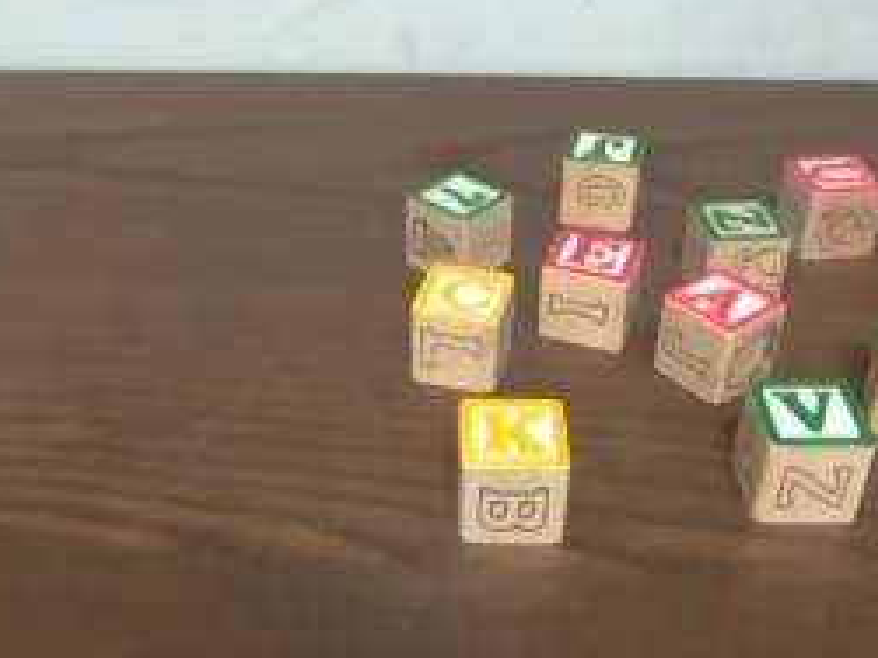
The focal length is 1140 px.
I'd like to know the width of the wooden block at x=512, y=432.
Options: 2 inches | 1 inch

1 inch

